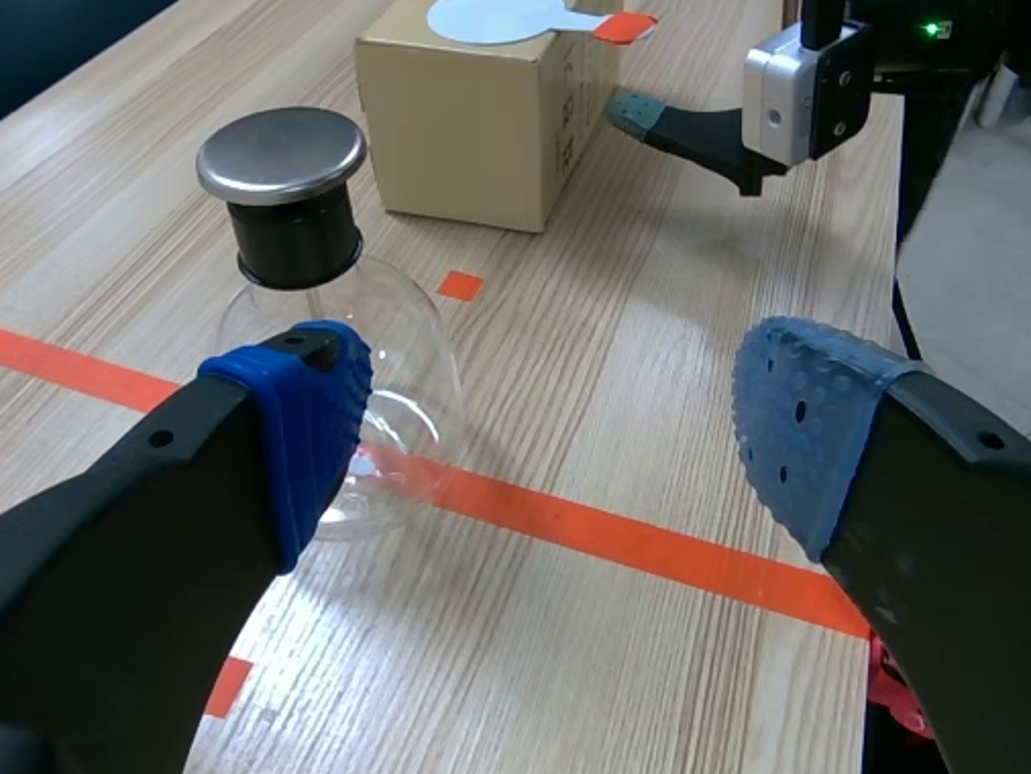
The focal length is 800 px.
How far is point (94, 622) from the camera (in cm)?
7.7
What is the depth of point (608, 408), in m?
0.35
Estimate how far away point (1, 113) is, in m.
0.60
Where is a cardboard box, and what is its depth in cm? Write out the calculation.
Position in the image: (479, 129)
Edges: (390, 7), (559, 191)
Size in the image = sqrt((559 - 390)**2 + (191 - 7)**2) = 250 px
Actual size ~ 13.1 cm
Depth = focal length * actual size / size in the image = 800 * 13.1 / 250 = 41.9 cm
